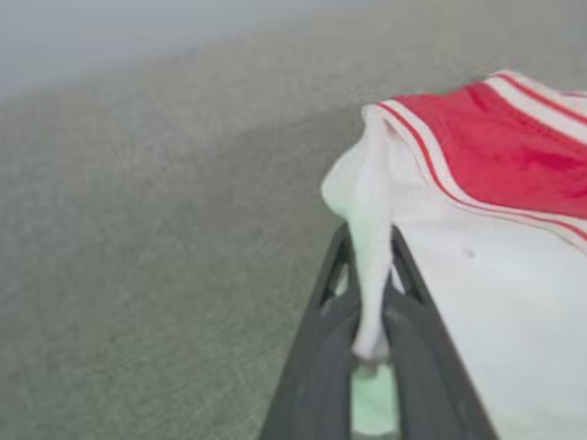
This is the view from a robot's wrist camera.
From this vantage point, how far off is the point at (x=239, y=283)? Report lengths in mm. About 176 millimeters.
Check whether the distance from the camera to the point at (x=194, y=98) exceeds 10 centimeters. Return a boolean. True
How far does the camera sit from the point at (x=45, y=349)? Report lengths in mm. Close to 168 millimeters.
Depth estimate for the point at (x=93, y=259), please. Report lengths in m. Approximately 0.177 meters.
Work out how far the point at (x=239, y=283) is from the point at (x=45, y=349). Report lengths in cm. Around 6.5 centimeters.
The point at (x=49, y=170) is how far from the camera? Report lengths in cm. That's 18.5 centimeters.
